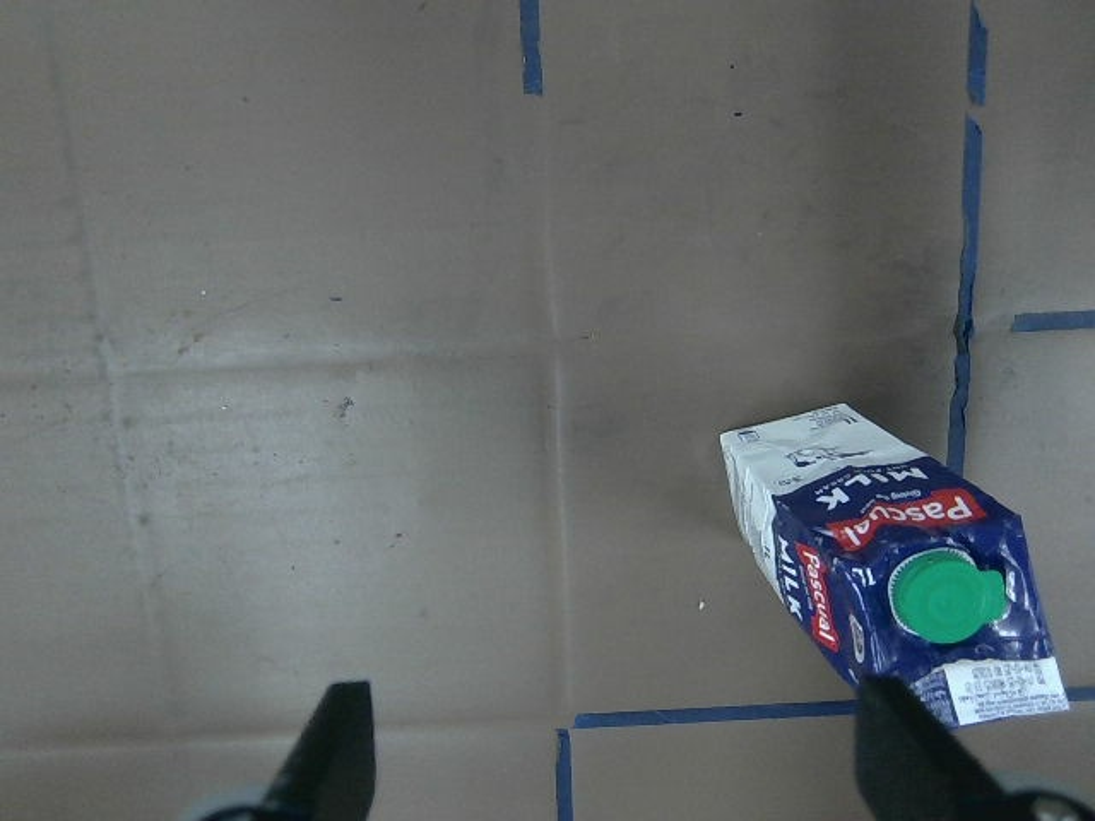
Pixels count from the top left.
Q: How wide do my fingers need to spread to hold the green cap, in cm? Number only.
A: 3.6
Q: Can you tell how far the green cap is from the camera, in cm? Number only.
A: 27.7
